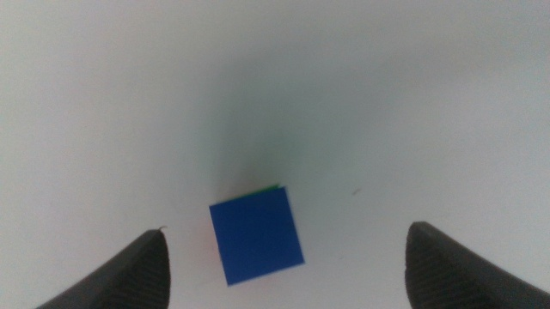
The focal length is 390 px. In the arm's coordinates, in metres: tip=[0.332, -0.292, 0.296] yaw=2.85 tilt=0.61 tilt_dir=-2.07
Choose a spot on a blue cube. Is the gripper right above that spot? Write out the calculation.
Blue cube: at (256, 236)
Where the gripper would land: (257, 244)
Gap right in the picture ≈ 0.000 m
Gap up in the picture ≈ 0.005 m
Picture right, in the arm's axes = (cos(yaw), sin(yaw)) = (cos(2.85), sin(2.85)) = (-0.958, 0.287)
Picture up, in the arm's axes = (-sin(yaw), cos(yaw)) = (-0.287, -0.958)
Move = gap right × picture right + gap up × picture up = 0.000 × (-0.958, 0.287) + 0.005 × (-0.287, -0.958) = (-0.001, -0.005) m
Target = tip + move = (0.332, -0.292) + (-0.001, -0.005) = (0.331, -0.297) m
Distance to move = √((-0.001)² + (-0.005)²) = 0.005 m
Lined up (within 0.02 m)? 0.005 < 0.02, so yes
